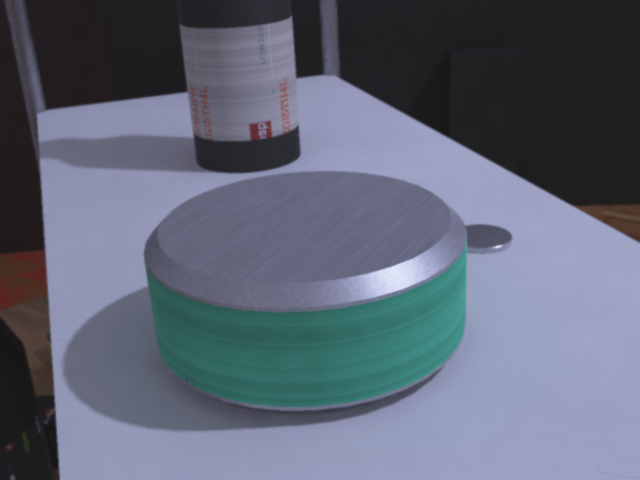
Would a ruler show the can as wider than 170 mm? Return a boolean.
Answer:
False
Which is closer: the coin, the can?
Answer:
The can.
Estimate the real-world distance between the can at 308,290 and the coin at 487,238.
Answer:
116 mm.
